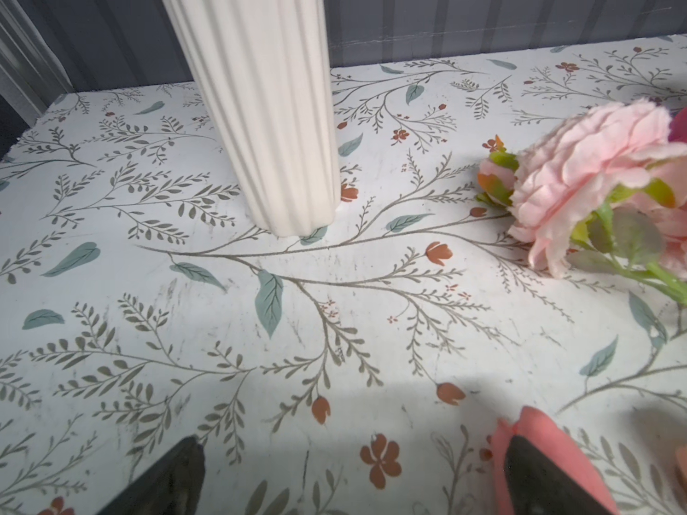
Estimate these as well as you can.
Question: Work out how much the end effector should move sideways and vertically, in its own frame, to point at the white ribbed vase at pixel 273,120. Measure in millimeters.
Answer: 33 millimeters to the left, then 84 millimeters up

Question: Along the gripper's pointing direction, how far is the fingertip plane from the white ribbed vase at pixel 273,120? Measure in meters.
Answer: Approximately 0.084 meters

